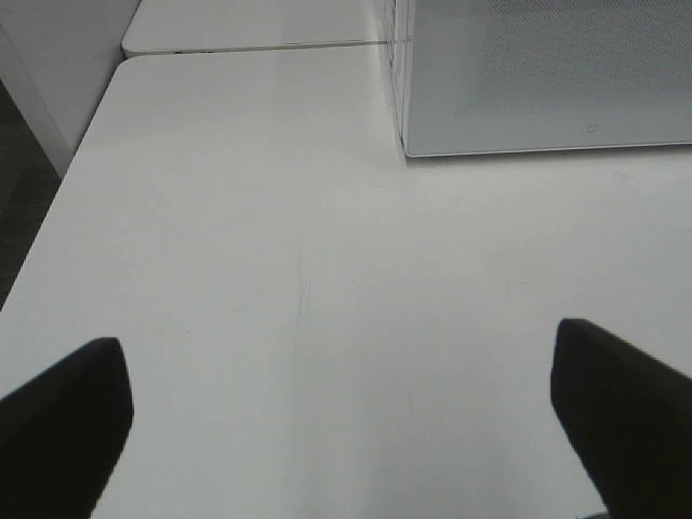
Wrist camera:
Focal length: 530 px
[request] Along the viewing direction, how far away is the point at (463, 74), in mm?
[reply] 472 millimeters or so.
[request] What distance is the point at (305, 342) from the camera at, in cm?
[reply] It's roughly 42.3 centimeters from the lens.
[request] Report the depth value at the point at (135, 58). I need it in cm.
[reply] It's about 72.3 centimeters away.
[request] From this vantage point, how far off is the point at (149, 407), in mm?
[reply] 393 millimeters from the camera.
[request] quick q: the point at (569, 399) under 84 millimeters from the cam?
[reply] no
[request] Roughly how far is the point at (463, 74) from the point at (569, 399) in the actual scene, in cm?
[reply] It's about 40.3 centimeters.
